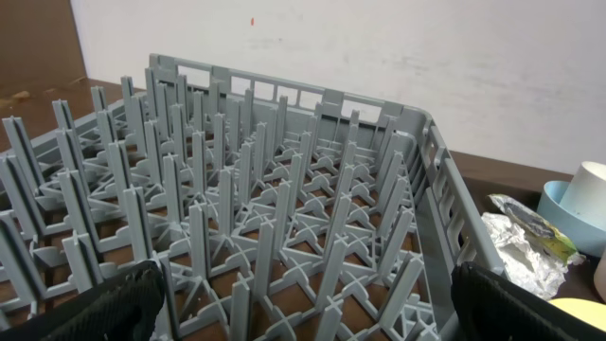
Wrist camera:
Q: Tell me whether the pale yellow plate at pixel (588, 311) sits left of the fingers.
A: No
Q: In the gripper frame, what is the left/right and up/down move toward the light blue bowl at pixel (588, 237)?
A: Go 13.7 inches right and 6.5 inches down.
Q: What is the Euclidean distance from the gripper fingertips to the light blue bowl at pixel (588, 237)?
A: Around 17.7 inches to the light blue bowl.
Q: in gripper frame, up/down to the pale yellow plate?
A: A correction of 6.9 inches down.
